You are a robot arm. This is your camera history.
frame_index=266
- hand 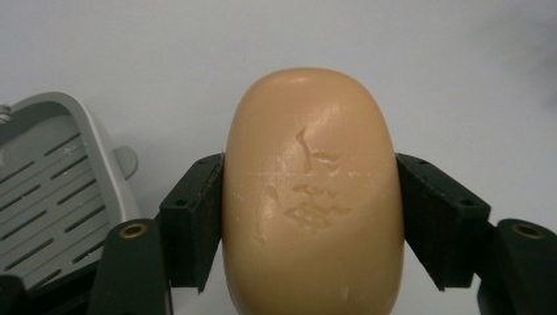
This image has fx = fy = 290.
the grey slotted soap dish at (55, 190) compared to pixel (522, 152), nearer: The grey slotted soap dish at (55, 190)
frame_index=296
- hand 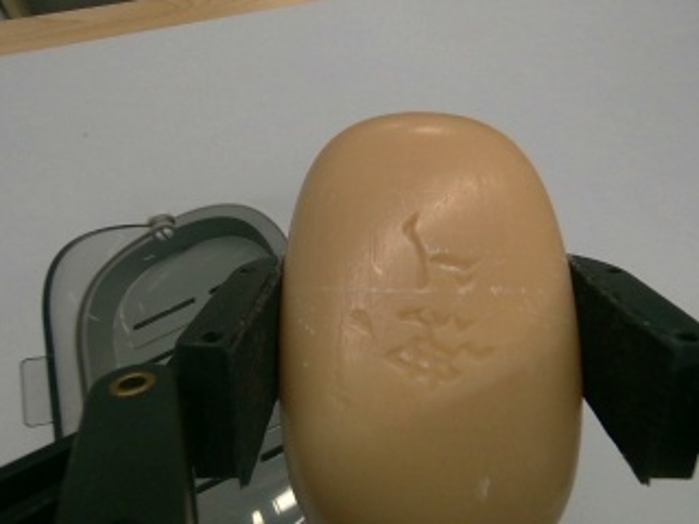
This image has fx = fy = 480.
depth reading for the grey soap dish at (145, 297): 0.187 m
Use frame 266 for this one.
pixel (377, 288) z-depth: 0.076 m
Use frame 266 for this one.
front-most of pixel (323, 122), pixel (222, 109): Pixel (323, 122)
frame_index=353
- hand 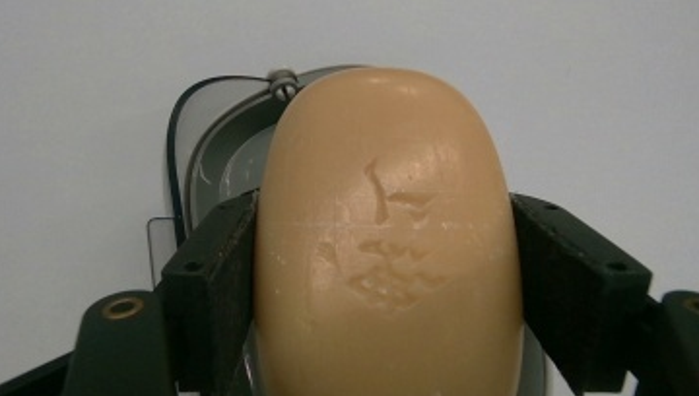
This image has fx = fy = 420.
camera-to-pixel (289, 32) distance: 0.215 m
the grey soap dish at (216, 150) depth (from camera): 0.137 m
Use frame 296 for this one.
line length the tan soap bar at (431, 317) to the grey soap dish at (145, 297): 0.143 m
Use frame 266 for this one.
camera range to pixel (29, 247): 0.138 m
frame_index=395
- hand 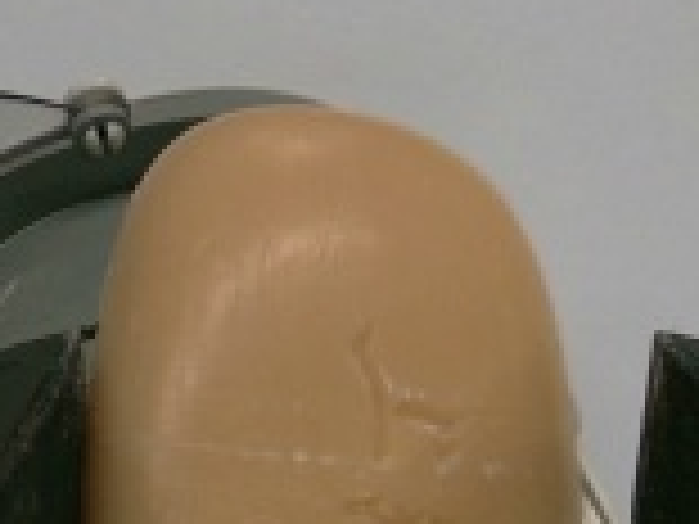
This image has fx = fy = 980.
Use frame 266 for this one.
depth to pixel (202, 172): 0.086 m
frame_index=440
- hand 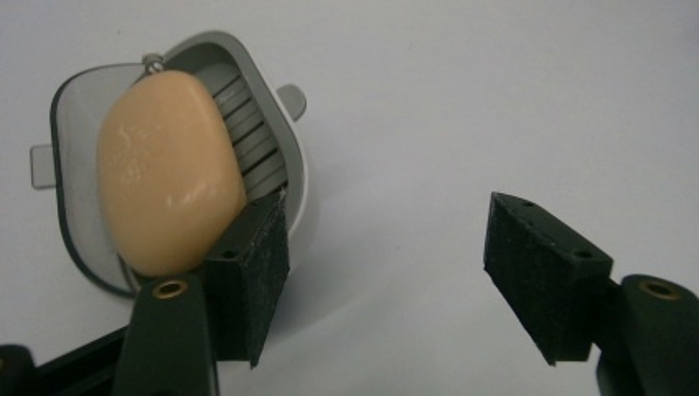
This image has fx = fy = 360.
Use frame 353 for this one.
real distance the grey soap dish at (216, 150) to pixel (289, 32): 0.105 m
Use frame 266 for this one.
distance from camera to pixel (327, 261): 0.073 m
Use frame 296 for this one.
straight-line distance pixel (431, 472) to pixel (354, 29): 0.340 m
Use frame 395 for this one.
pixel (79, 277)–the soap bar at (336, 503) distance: 0.077 m
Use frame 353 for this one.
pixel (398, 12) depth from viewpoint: 0.231 m
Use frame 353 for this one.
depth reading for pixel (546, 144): 0.200 m
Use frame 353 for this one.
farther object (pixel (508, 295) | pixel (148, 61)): Pixel (148, 61)
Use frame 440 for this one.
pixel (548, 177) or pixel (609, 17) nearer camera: Pixel (548, 177)
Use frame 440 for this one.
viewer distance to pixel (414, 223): 0.182 m
